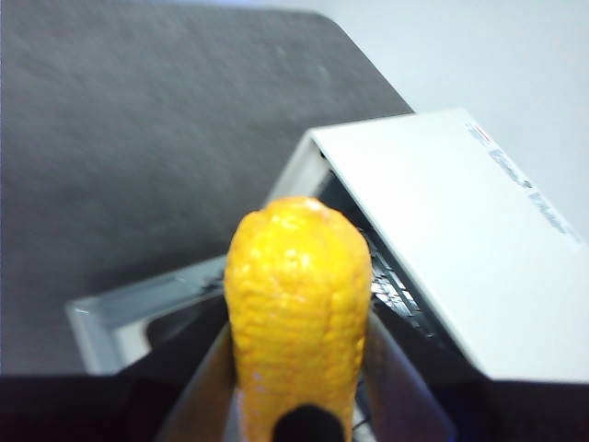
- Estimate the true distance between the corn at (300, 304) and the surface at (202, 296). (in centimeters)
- roughly 30.0 cm
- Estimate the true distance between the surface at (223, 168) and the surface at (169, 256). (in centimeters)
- roughly 14.4 cm
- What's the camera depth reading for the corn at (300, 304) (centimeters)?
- roughly 9.2 cm
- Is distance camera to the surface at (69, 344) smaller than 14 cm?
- no
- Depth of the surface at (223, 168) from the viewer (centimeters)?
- roughly 51.5 cm
